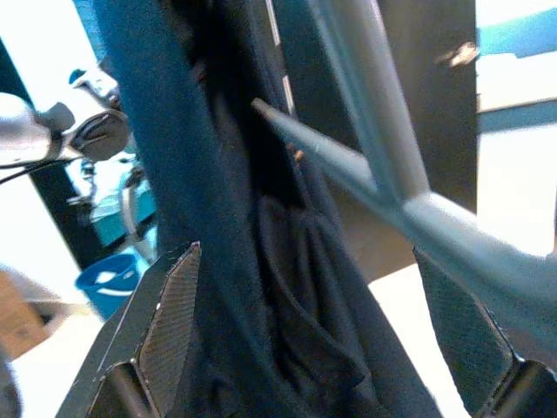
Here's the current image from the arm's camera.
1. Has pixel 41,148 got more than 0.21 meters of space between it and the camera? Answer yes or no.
yes
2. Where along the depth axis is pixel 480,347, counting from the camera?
0.07 meters
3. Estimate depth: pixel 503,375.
0.07 meters
